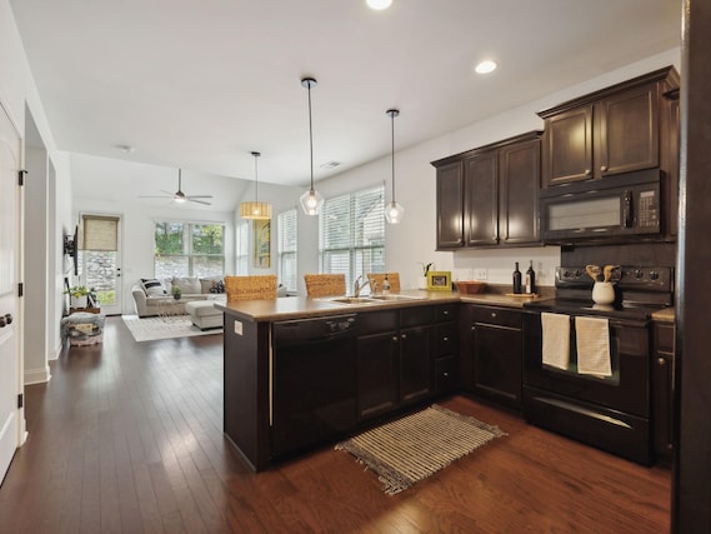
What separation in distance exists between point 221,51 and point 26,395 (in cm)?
352

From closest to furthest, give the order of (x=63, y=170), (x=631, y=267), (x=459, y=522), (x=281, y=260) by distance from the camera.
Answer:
(x=459, y=522), (x=631, y=267), (x=63, y=170), (x=281, y=260)

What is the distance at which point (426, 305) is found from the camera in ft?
10.3

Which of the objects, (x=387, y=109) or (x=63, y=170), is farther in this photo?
(x=63, y=170)

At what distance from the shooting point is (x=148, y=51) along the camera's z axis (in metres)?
2.75

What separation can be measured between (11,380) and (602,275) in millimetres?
4181

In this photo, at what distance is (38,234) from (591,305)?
5.20m

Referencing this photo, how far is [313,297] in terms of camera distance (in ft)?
11.9

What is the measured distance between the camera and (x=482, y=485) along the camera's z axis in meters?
2.11

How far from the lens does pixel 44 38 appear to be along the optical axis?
259 centimetres

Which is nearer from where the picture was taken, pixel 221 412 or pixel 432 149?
pixel 221 412

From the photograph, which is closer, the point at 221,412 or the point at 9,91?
the point at 9,91

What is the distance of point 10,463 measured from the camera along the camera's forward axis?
232cm

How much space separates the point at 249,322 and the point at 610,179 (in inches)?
106

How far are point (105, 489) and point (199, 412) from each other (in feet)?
3.48

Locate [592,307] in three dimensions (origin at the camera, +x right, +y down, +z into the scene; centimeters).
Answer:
(173, 29, 269)

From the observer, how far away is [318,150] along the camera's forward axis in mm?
4960

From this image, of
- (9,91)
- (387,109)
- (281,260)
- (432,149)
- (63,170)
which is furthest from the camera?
(281,260)

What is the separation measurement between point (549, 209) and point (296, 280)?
5.21m

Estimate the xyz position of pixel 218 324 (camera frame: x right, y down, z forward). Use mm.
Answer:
(-2537, 1063, 6910)

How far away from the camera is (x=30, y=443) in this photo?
259cm

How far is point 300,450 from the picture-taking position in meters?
2.42

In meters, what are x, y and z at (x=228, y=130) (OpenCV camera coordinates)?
(-1.45, -1.55, 4.25)
